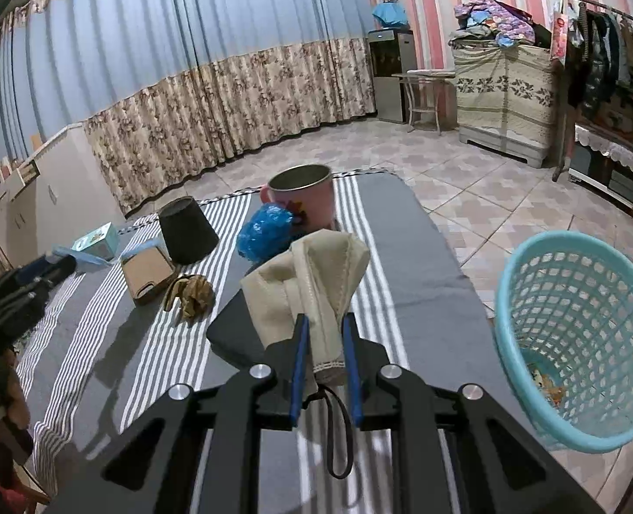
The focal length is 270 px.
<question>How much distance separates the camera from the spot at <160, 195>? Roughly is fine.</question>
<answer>207 centimetres</answer>
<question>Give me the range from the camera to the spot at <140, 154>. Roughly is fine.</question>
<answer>176 centimetres</answer>
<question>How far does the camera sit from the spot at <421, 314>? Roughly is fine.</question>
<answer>21 centimetres</answer>
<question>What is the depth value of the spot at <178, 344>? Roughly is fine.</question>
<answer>24 centimetres</answer>
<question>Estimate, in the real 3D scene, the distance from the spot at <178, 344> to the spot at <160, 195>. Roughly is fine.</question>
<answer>231 centimetres</answer>
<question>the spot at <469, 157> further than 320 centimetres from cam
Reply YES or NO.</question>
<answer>NO</answer>
